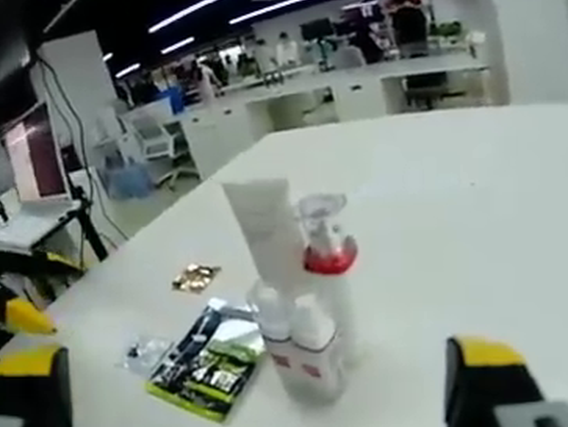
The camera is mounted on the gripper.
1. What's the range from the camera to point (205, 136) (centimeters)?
297
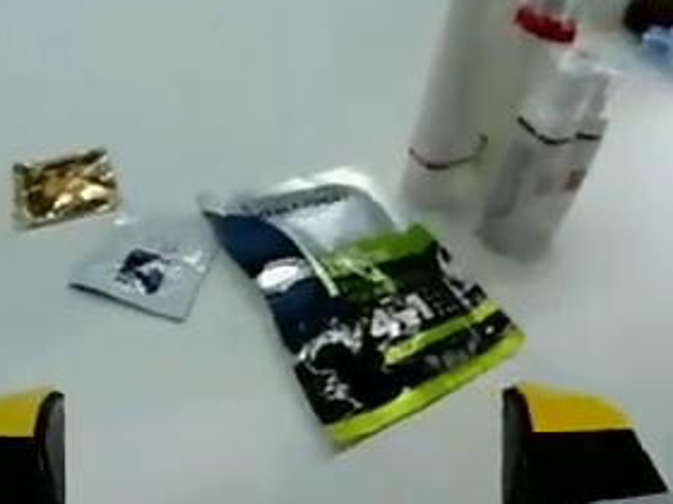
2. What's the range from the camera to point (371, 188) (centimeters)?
32
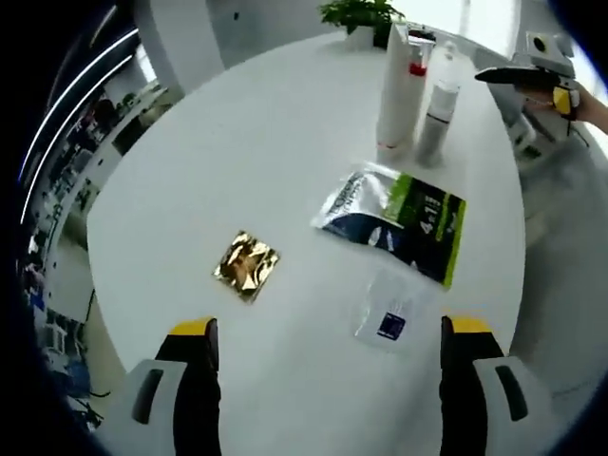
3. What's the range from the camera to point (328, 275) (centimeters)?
19
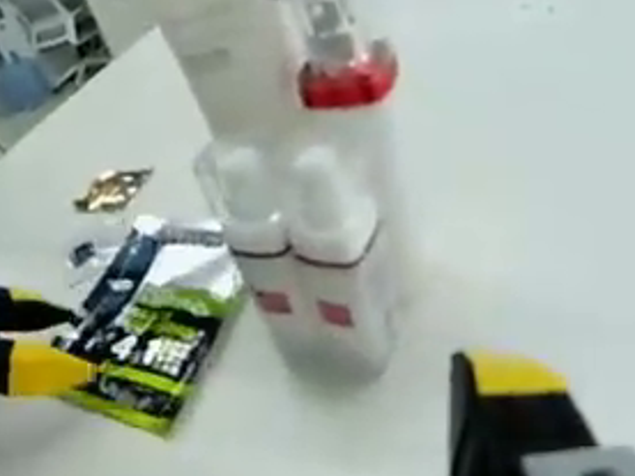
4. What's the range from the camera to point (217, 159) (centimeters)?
17
